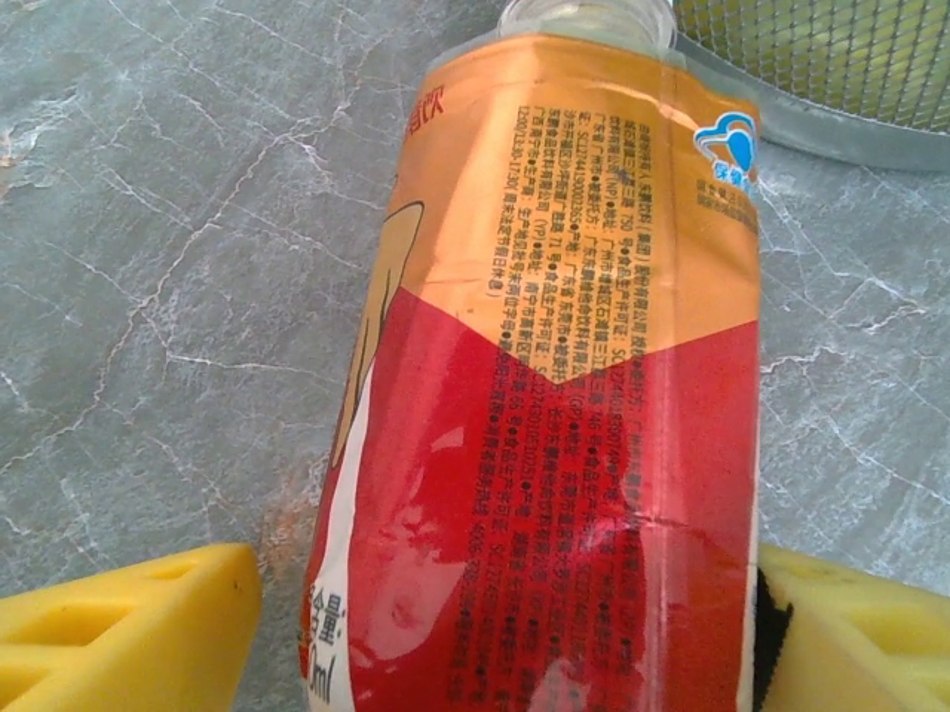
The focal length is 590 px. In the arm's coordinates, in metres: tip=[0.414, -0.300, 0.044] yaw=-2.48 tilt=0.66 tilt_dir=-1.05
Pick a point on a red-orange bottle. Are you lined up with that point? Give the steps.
Red-orange bottle: pixel (563, 444)
Spot straight below the gripper: (475, 573)
Error right in the picture: about 0.007 m
Error up in the picture: about 0.019 m
Picture right, in the arm's axes = (cos(yaw), sin(yaw)) = (cos(-2.48), sin(-2.48)) = (-0.789, -0.614)
Picture up, in the arm's axes = (-sin(yaw), cos(yaw)) = (0.614, -0.789)
Move = error right * picture right + error up * picture up = 0.007 * (-0.789, -0.614) + 0.019 * (0.614, -0.789) = (0.006, -0.019) m
Target = tip + move = (0.414, -0.300) + (0.006, -0.019) = (0.420, -0.319) m
Distance to move = sqrt(0.006^2 + (-0.019)^2) = 0.01992 m
Lined up (within 0.02 m)? 0.01992 < 0.02, so yes
